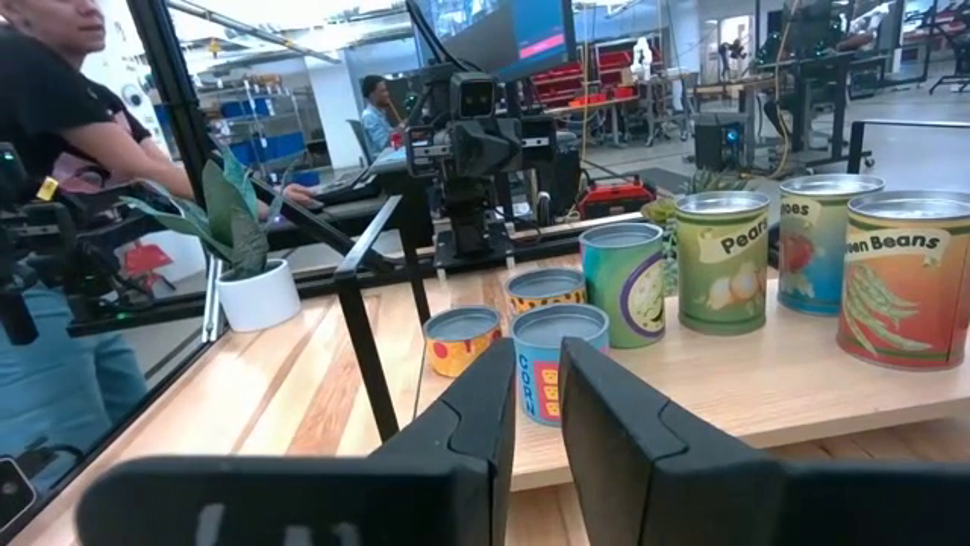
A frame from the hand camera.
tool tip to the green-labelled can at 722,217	11.8 inches
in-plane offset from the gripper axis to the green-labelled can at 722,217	right: 6.1 inches, then down: 1.2 inches
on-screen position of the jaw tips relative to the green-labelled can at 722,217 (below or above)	below
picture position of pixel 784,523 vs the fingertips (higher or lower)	lower
